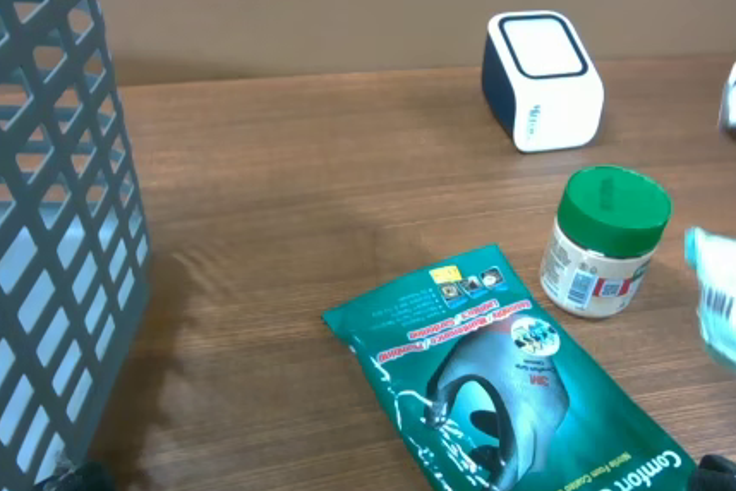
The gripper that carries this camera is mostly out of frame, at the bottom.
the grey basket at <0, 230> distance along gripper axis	11.1 centimetres.
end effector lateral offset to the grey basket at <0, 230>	Left 14.1 centimetres.
